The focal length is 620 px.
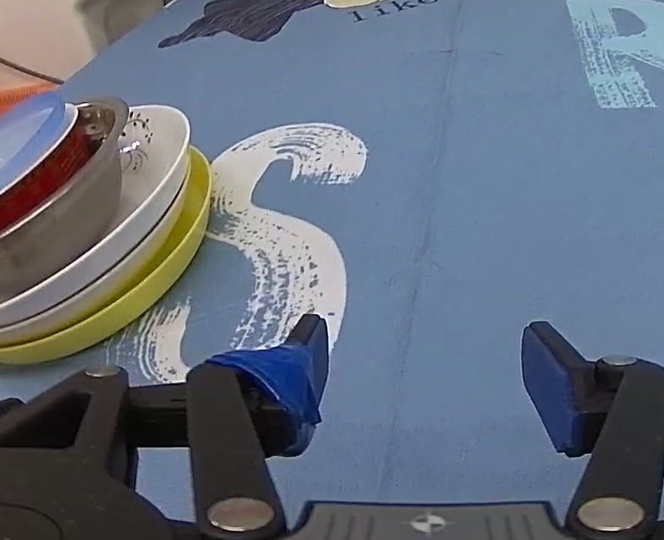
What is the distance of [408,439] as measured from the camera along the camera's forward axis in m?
0.202

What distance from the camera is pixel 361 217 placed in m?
0.300

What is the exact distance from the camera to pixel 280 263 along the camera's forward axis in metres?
0.288

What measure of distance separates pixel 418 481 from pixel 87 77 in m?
0.549

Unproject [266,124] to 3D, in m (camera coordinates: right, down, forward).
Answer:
(-0.044, -0.092, 0.398)

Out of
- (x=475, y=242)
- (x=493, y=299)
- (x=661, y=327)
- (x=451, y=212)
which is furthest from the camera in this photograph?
(x=451, y=212)

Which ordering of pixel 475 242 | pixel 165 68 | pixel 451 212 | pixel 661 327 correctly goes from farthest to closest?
pixel 165 68 > pixel 451 212 > pixel 475 242 > pixel 661 327

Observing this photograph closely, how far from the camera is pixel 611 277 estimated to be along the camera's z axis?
0.746ft

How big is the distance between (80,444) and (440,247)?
0.212m

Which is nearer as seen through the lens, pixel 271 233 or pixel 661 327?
pixel 661 327

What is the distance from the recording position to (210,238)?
0.317 meters

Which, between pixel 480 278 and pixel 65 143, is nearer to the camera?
pixel 480 278

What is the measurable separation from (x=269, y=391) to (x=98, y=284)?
7.18 inches

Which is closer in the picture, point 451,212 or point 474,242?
point 474,242

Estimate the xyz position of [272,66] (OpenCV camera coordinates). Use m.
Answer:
(-0.049, -0.158, 0.479)

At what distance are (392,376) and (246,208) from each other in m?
0.142

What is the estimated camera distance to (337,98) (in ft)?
1.325

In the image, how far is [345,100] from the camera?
39.8 cm

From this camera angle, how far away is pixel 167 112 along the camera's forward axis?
33.5 centimetres

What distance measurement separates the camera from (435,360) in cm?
22.3

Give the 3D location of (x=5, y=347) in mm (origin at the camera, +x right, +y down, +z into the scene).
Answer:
(-150, 39, 260)

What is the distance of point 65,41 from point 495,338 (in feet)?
2.562

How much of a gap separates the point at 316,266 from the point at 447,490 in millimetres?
126
